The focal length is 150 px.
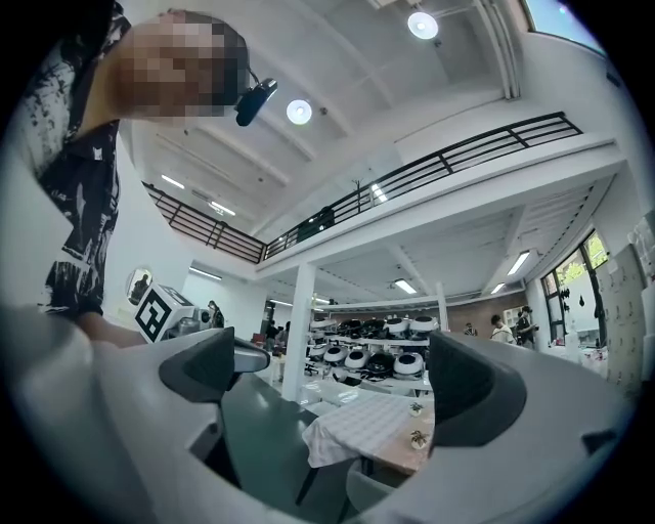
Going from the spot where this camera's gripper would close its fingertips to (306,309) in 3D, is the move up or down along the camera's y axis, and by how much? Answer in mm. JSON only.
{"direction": "down", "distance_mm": 820}

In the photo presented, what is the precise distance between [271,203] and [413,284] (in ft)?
20.086

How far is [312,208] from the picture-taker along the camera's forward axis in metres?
6.234

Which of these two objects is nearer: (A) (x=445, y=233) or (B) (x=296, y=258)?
(A) (x=445, y=233)

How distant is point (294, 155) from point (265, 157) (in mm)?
1053

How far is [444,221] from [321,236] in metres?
1.864

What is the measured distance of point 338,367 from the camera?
5.839 feet

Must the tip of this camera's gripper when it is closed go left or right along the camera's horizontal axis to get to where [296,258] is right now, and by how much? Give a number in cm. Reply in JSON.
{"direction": "left", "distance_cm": 60.6}

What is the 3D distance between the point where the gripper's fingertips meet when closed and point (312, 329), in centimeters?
238.0

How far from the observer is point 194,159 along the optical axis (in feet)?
14.151

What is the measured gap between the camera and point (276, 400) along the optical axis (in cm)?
186.8

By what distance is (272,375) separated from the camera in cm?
269.7

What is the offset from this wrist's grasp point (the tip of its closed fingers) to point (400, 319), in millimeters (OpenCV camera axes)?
(870, 646, 1519)

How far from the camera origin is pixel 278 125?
3.570m

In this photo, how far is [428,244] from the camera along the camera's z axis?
94.57 inches

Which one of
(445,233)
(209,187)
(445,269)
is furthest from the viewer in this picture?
(209,187)

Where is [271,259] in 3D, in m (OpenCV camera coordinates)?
(-1.400, 0.004, 3.895)

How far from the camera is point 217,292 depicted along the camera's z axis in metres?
4.289

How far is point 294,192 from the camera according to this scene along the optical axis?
5.038 meters

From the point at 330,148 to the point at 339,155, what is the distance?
774 mm

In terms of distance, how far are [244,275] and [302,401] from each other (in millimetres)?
3658

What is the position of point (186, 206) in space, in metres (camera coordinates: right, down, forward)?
(-3.944, -1.508, 3.407)

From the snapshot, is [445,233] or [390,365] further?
[445,233]

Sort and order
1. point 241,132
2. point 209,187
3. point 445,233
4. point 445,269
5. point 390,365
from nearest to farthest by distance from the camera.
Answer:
point 390,365, point 445,233, point 445,269, point 241,132, point 209,187

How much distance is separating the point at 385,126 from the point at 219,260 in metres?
5.675

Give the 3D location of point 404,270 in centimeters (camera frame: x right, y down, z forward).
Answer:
(183.6, 26.6, 338.2)

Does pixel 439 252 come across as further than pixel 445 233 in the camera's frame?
Yes
